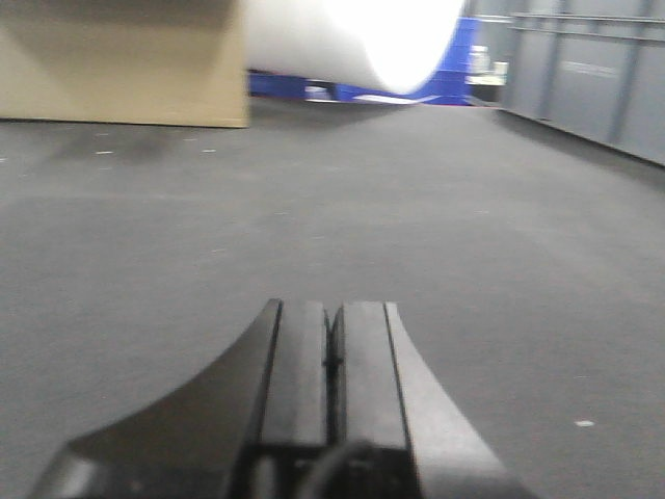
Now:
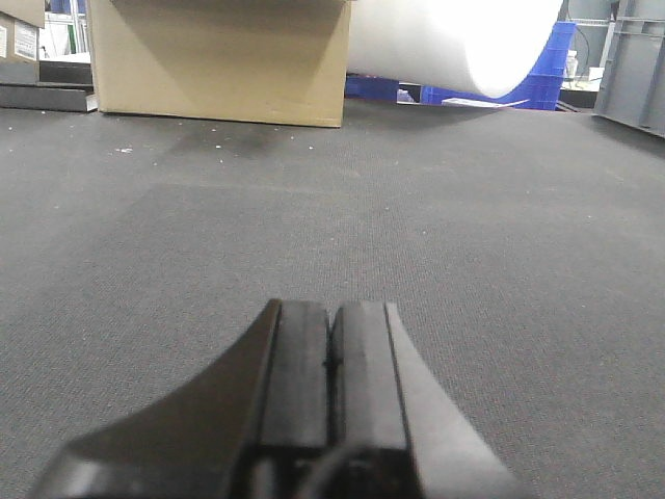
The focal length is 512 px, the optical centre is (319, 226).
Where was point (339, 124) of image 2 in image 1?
[244, 124]
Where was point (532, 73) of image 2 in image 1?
[439, 69]
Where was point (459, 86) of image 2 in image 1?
[365, 83]
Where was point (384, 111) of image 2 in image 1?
[293, 110]
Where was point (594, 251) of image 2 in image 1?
[489, 246]
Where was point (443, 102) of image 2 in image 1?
[354, 99]
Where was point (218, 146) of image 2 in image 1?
[106, 151]
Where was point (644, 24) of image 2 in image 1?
[537, 20]
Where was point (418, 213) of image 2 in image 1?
[317, 216]
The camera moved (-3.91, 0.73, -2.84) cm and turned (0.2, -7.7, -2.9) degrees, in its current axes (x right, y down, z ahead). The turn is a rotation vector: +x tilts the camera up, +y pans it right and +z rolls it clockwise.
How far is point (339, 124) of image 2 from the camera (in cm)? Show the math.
Match in image 1: (244, 124)
Lens distortion: small
Corrected for the turn = (244, 124) rotated by (-0.2, 7.7, 2.9) degrees = (318, 125)
Shift in x = 318 - 339 = -21 px
Pixels from centre = 318 - 319 = -1 px
Depth = (focal length * move right - pixels from centre * move ahead) / shift = (512 * (-3.91) - (-1) * (-2.84)) / (-21) = (-2001.92 - 2.84) / (-21) = -2004.76 / (-21) = 95.5 cm
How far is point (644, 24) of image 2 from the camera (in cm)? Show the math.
Match in image 1: (537, 20)
Lens distortion: small
Corrected for the turn = (537, 20) rotated by (-0.2, 7.7, 2.9) degrees = (635, 21)
Shift in x = 635 - 644 = -9 px, too small to triangulate
Estimated depth ~ 105.4 cm
